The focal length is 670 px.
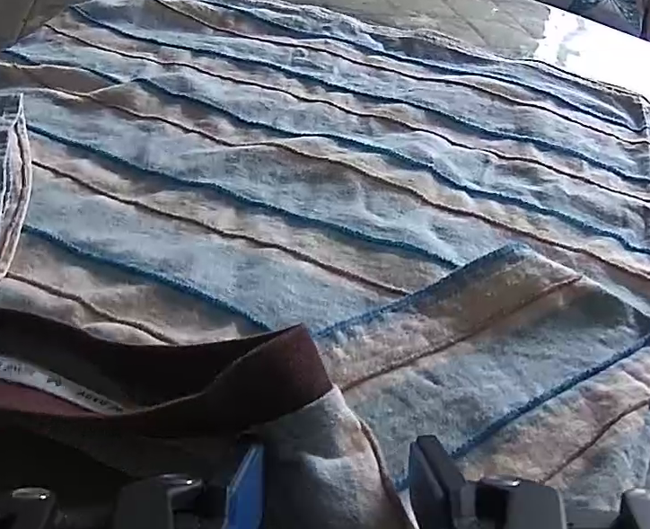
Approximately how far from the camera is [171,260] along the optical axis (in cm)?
24.7

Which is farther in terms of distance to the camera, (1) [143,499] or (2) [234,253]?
(2) [234,253]

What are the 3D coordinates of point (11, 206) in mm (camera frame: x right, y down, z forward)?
(-133, -25, 261)

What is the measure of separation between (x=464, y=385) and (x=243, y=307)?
3.15 inches

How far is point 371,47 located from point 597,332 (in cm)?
27.6

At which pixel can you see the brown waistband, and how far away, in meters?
(122, 386), 0.175 meters

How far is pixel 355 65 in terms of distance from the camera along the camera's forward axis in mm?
412

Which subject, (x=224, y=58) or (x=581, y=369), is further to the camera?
(x=224, y=58)

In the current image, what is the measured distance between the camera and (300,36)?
1.441 feet

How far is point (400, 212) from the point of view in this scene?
0.954ft

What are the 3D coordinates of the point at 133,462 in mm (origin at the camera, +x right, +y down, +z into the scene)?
(-49, 50, 161)

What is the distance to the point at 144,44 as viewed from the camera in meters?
0.410

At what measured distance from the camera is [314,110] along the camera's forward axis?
1.180 ft

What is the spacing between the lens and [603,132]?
14.59 inches

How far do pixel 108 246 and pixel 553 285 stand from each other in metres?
0.170

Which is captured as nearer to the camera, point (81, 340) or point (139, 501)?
point (139, 501)

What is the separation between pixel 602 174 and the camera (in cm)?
33.5
